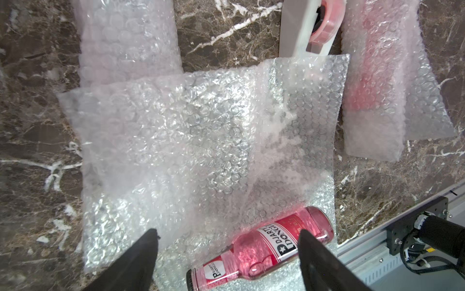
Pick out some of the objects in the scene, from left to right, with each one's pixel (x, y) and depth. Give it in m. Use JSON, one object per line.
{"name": "bubble wrap sheet", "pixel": [121, 40], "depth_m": 0.124}
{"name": "pink glass bottle", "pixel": [253, 253], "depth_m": 0.203}
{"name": "white tape dispenser", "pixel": [307, 27], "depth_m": 0.189}
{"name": "bubble wrap sheet", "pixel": [392, 96], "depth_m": 0.215}

